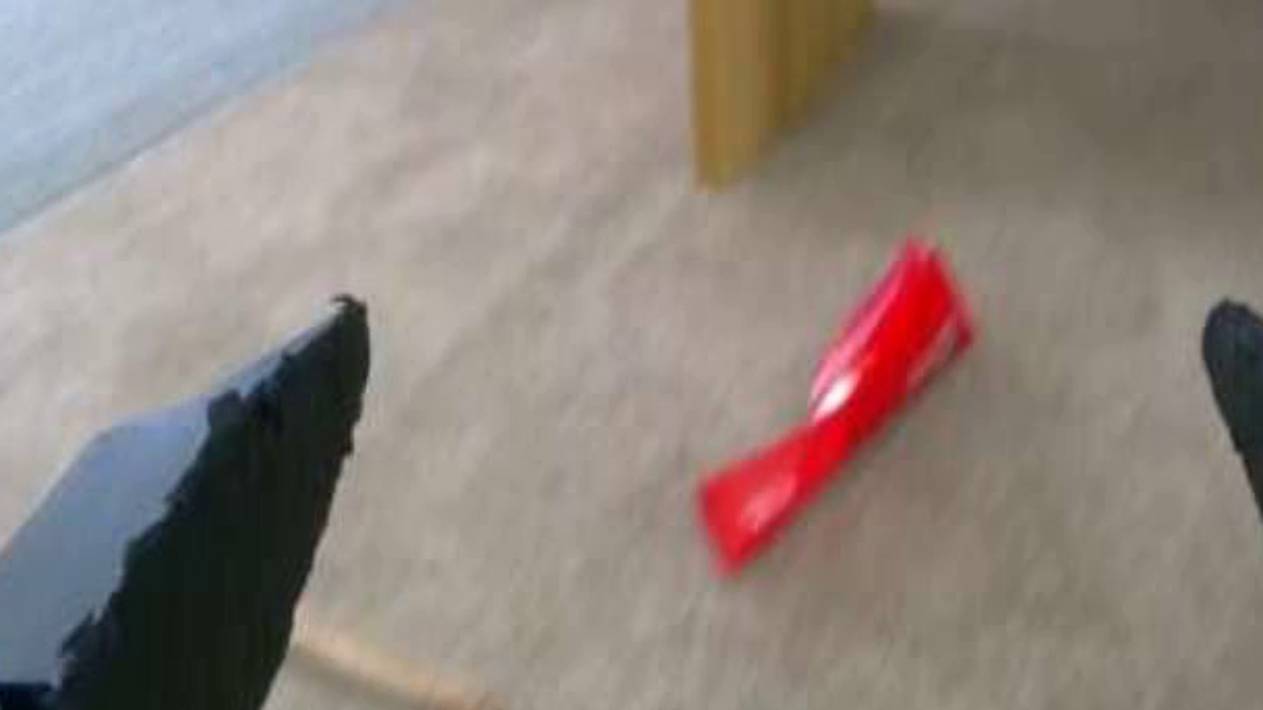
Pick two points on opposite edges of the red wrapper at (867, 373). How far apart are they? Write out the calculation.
Real size ≈ 20.6 cm
Edges: (718, 550), (950, 277)
Size in pixels = √((950 − 718)² + (550 − 277)²) = 358 px
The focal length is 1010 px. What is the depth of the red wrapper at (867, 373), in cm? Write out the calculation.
Distance = focal length × real size / size in pixels = 1010 × 20.6 / 358 = 58.1 cm
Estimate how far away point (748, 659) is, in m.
0.48
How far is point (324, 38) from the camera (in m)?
1.17
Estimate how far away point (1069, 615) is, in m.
0.49
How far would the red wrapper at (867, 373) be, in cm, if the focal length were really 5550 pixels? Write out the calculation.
Distance = focal length × real size / size in pixels = 5550 × 20.6 / 358 = 319.4 cm
